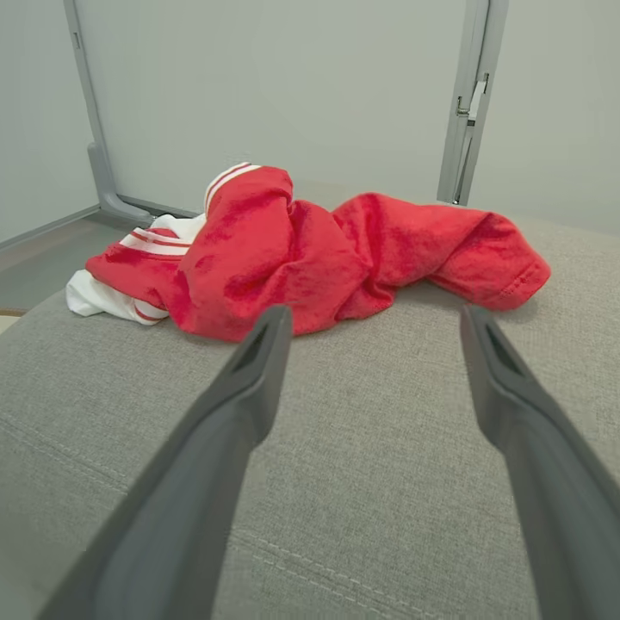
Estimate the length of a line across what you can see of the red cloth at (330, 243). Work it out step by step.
Physical span ≈ 31.4 cm
Edges: (88, 270), (513, 224)
Span in the image = √((513 − 88)² + (270 − 224)²) = 427 px
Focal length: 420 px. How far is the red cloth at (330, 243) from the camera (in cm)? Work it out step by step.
Distance = focal length × physical span / span in the image = 420 × 31.4 / 427 = 30.9 cm
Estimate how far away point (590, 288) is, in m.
0.358
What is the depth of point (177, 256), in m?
0.324
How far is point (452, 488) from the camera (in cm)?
22.6
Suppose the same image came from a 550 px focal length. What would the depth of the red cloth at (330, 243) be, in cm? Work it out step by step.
Distance = focal length × physical span / span in the image = 550 × 31.4 / 427 = 40.4 cm
